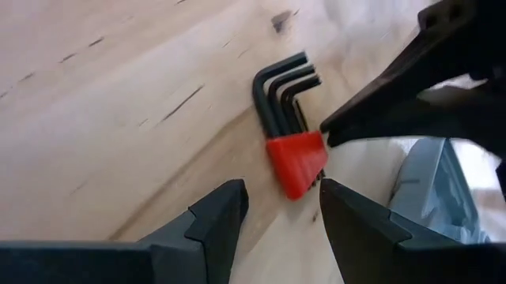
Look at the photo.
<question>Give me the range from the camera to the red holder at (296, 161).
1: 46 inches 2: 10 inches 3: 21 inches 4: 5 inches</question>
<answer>4</answer>
